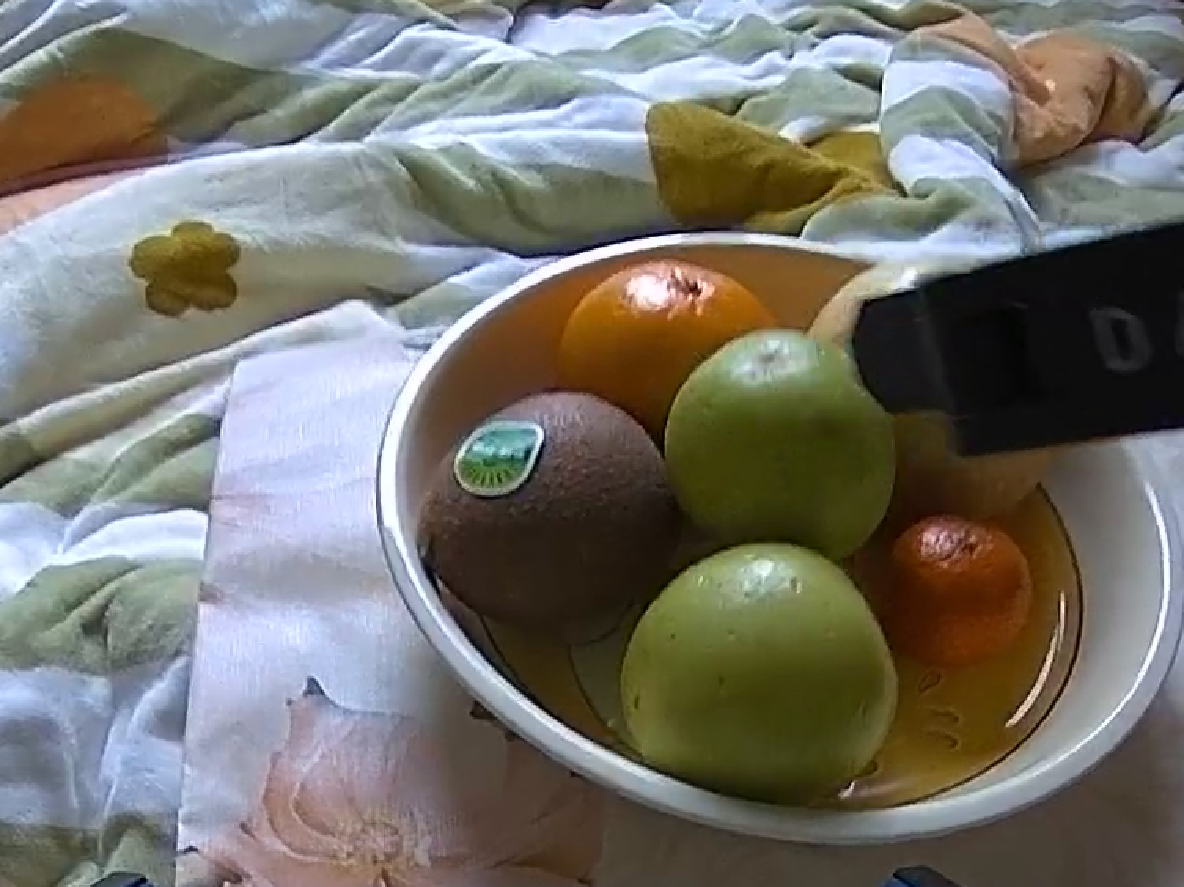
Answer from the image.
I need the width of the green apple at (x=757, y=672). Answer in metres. About 0.053 meters
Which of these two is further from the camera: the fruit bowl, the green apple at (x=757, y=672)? The fruit bowl
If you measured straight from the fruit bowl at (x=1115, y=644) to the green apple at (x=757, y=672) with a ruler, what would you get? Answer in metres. About 0.102 meters
